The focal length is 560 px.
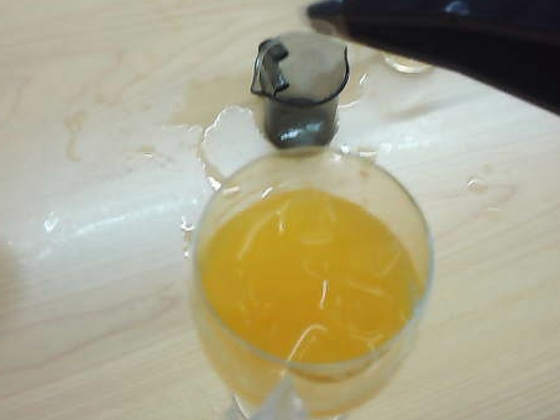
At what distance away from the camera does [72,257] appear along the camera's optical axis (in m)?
0.361

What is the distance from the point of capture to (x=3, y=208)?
37.6 centimetres

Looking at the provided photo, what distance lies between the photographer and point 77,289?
35.1 cm

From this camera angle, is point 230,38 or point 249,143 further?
point 230,38

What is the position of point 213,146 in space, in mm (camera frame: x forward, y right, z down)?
(398, -47, -45)

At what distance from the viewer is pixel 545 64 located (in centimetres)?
12.7

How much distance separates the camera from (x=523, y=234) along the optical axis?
0.368 meters

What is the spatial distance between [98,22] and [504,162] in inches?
12.82

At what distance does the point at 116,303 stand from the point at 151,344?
0.035 metres

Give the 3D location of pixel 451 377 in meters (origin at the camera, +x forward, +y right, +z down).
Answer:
(0.327, 0.101, 0.099)

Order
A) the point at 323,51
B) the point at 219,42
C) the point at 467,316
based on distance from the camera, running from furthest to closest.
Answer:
the point at 219,42 → the point at 323,51 → the point at 467,316

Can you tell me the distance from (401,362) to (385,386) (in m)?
0.017

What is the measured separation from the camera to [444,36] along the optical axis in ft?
0.428

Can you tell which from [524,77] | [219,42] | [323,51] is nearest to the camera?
[524,77]

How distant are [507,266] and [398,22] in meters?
0.268

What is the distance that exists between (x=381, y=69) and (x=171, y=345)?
0.254 m

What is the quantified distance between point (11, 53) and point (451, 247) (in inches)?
13.91

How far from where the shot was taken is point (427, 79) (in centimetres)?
42.5

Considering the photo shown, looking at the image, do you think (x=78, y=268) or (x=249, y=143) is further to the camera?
(x=249, y=143)

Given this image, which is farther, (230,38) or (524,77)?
(230,38)

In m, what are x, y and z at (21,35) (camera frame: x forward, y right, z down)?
(0.443, -0.199, -0.135)

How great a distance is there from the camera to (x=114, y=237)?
36.7 cm

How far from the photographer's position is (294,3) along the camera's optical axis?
0.459m
